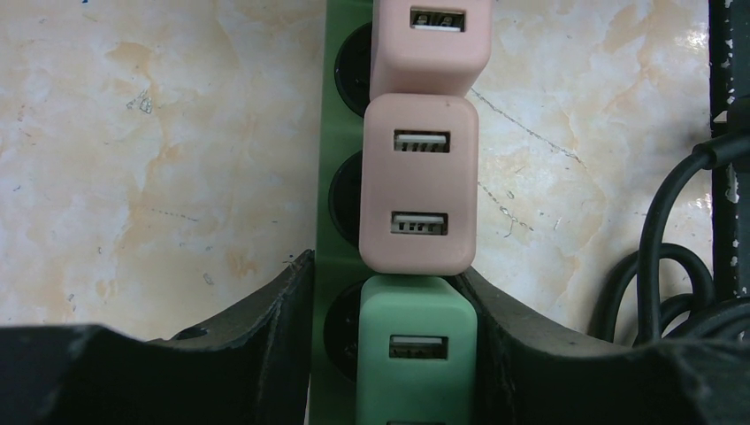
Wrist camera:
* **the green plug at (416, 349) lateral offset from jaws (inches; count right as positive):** 0.3
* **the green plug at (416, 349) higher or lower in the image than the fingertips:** lower
